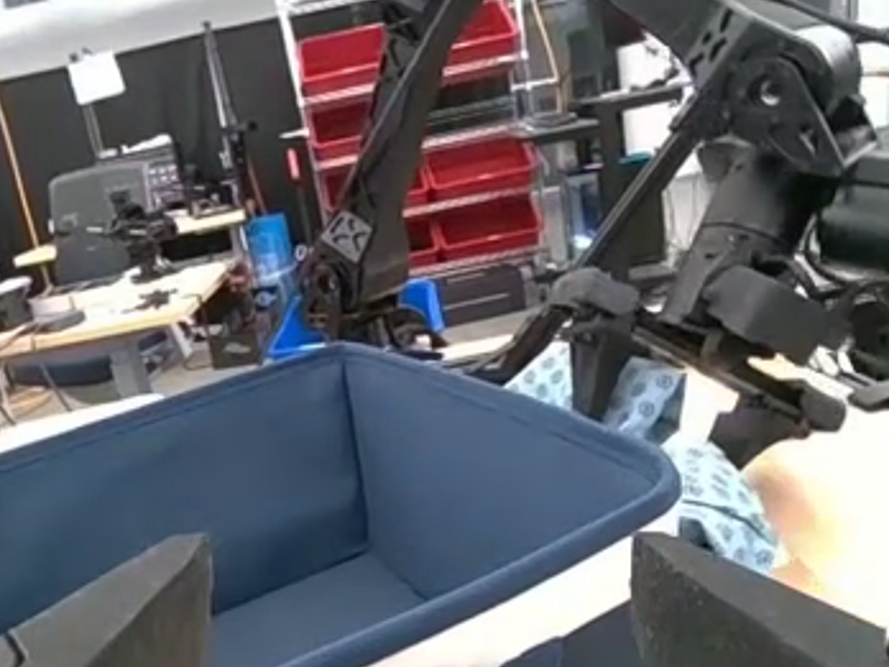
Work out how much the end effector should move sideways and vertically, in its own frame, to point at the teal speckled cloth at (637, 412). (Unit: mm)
Right 154 millimetres, then down 98 millimetres
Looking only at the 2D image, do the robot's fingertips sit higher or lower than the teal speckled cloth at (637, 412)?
Lower
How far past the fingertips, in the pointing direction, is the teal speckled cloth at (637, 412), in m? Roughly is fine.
About 0.36 metres
